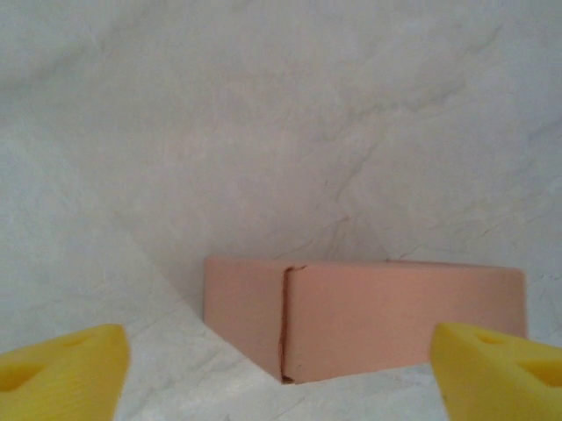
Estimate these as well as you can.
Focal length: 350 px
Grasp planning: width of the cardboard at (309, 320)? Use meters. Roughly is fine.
0.04 meters
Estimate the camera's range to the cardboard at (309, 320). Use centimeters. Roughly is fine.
12 centimeters
